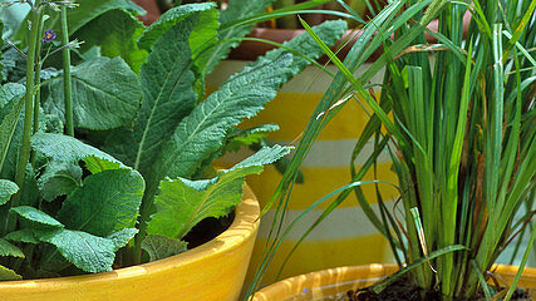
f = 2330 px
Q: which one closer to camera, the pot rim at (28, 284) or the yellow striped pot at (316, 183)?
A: the pot rim
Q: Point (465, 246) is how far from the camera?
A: roughly 1.46 m
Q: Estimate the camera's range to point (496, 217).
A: roughly 1.47 m
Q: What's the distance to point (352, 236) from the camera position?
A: roughly 1.64 m
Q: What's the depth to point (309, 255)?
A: roughly 1.64 m
